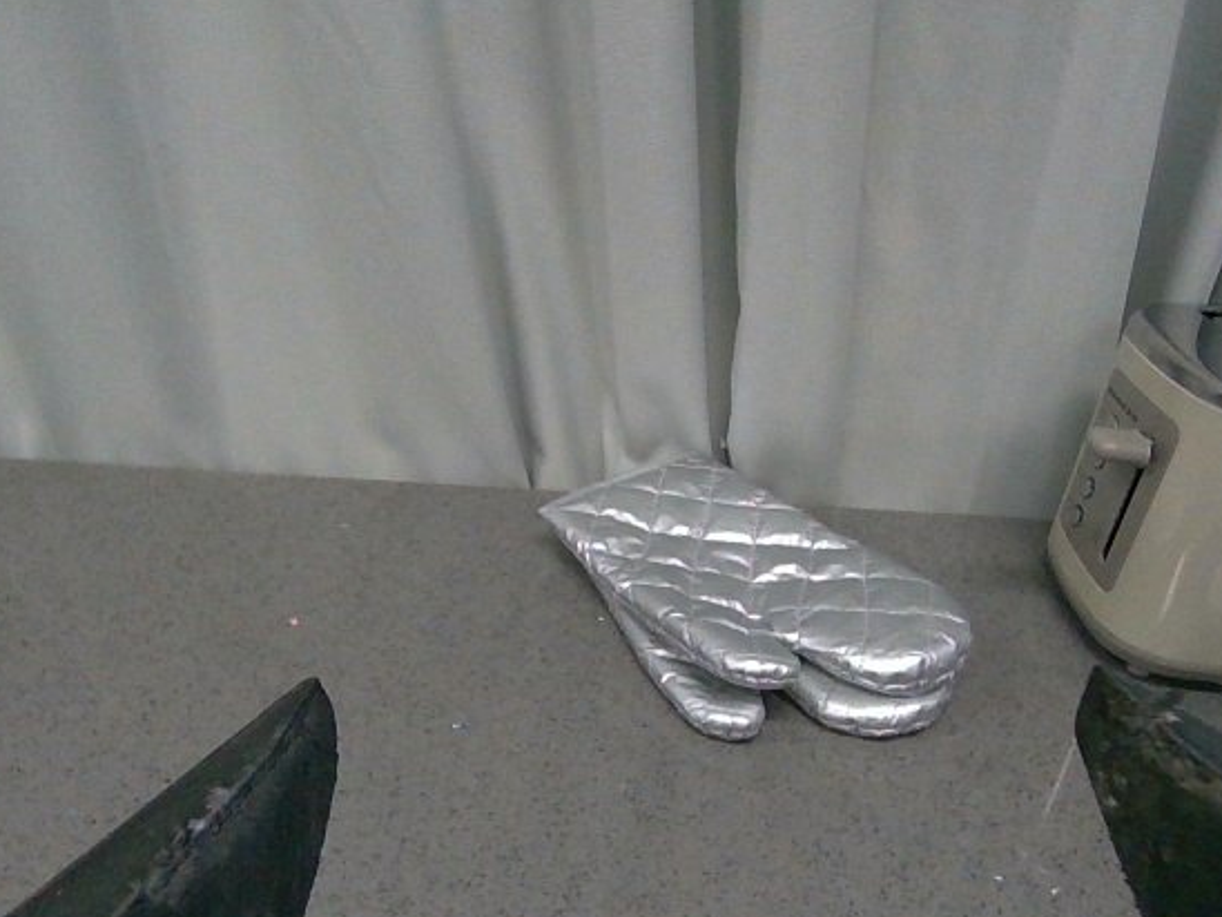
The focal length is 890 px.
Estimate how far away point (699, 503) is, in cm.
62.3
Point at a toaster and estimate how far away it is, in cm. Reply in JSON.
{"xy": [1189, 520], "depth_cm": 47.7}
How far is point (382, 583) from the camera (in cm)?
59.9
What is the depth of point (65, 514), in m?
0.659
